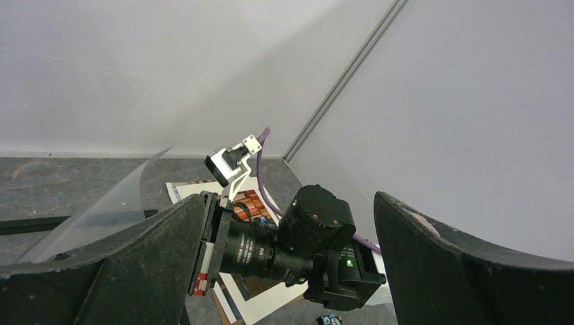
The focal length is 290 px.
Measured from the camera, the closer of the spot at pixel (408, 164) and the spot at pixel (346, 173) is the spot at pixel (408, 164).
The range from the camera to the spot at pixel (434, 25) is 836 millimeters.
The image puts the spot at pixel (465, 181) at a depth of 783 millimeters.
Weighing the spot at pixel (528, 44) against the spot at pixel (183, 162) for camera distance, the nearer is the spot at pixel (528, 44).
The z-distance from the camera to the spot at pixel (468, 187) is 778 millimeters.
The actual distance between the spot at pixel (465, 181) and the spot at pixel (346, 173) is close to 377 millimeters.
